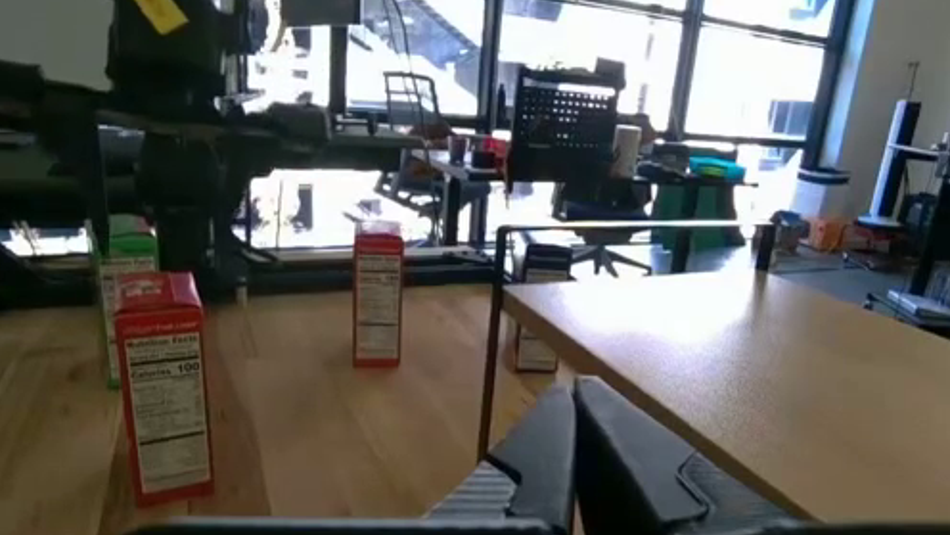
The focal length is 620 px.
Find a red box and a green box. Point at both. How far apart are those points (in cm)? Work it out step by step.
Red box: at (158, 313), depth ≈ 33.7 cm
Green box: at (133, 242), depth ≈ 46.6 cm
Difference across the image ≈ 10.7 cm
Depth difference = 46.6 - 33.7 = 12.9 cm
Straight-line distance = √(difference across the image² + depth difference²) = √(10.7² + 12.9²) = 16.8 cm
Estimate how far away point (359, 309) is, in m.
0.55
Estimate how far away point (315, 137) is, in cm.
42.3
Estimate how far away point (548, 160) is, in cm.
277.7
